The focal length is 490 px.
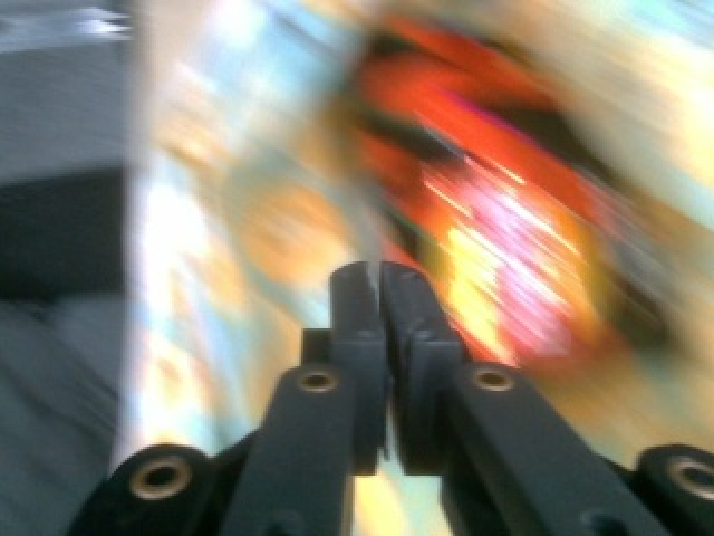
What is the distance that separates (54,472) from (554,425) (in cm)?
22.8

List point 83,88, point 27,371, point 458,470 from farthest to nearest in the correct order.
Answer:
point 83,88, point 27,371, point 458,470

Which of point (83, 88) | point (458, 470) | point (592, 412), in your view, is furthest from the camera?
point (83, 88)

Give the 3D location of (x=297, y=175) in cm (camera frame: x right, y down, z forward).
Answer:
(-2.5, -4.0, 20.6)

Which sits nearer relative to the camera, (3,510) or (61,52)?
(3,510)

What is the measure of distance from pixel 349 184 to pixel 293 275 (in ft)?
0.149

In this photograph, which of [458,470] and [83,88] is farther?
[83,88]

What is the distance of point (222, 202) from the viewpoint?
203 millimetres

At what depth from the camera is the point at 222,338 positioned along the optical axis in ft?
0.599

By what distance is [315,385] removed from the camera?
0.073 metres

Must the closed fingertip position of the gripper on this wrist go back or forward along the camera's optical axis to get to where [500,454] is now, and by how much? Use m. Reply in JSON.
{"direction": "back", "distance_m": 0.055}

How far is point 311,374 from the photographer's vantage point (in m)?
0.073

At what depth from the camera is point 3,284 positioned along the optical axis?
1.076 ft

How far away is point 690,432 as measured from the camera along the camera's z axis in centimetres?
17.6

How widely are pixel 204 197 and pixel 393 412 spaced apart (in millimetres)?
149

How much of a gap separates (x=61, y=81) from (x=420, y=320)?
1.206m

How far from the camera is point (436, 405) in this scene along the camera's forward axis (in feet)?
0.258

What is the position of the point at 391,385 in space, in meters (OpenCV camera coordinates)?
(0.006, 0.020, 0.085)

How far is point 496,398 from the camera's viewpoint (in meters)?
0.068

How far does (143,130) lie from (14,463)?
0.160 m

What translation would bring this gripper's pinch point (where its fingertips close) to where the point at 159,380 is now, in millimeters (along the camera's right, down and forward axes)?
(-75, 35, 63)

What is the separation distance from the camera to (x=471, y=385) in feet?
0.233

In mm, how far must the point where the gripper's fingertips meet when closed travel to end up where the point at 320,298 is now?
78

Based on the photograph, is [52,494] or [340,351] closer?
[340,351]

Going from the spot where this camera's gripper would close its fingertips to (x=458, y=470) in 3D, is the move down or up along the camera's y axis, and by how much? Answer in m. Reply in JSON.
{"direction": "down", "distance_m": 0.022}

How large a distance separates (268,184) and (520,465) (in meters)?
0.170

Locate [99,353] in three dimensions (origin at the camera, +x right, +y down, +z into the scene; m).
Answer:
(-0.129, 0.043, 0.235)
